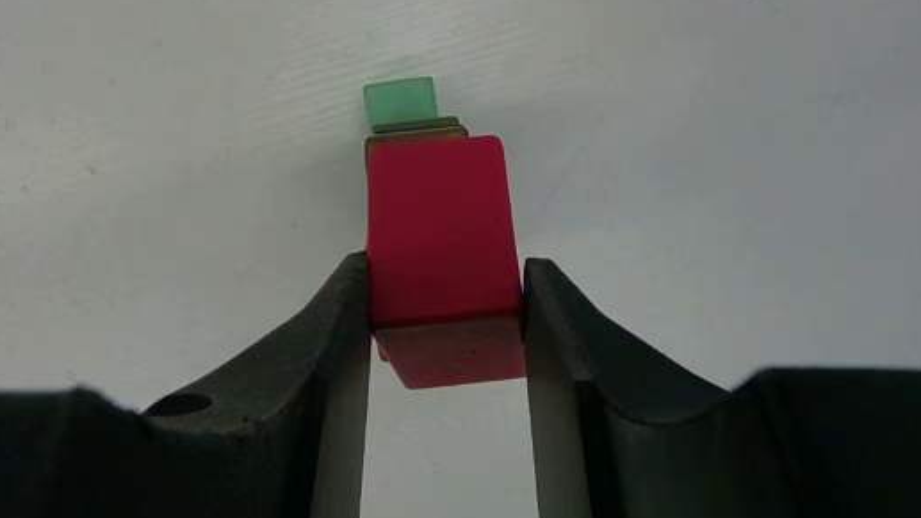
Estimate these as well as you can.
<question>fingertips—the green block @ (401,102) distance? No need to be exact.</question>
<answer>Approx. 16 cm.</answer>
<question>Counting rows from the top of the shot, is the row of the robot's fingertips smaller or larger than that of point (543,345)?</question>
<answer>Smaller.</answer>
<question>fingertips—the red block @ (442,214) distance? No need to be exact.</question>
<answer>Approx. 1 cm.</answer>
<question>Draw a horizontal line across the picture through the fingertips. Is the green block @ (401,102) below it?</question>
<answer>No.</answer>
